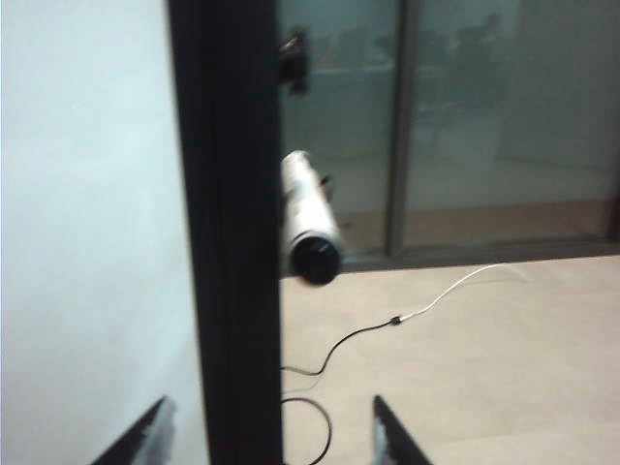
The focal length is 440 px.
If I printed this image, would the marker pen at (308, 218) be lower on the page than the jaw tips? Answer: no
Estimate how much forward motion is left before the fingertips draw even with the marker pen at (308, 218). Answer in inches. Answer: 2.3 in
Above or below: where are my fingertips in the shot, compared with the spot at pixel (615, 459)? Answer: above
